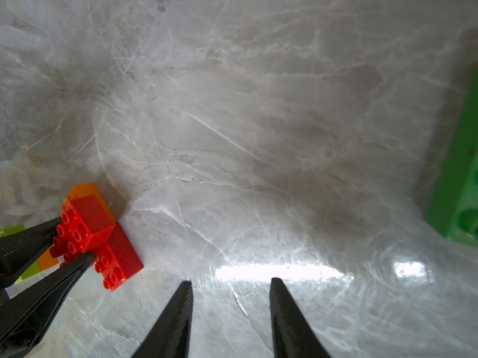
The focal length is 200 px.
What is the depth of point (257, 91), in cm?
11.9
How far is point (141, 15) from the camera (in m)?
0.15
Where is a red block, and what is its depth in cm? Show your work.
Location: (117, 264)
Opposite edges: (95, 268), (132, 247)
Size in the image = √((132 − 95)² + (268 − 247)²) = 43 px
True size ≈ 3.8 cm
Distance = focal length × true size ÷ size in the image = 200 × 3.8 ÷ 43 = 17.7 cm
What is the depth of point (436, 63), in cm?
8.4
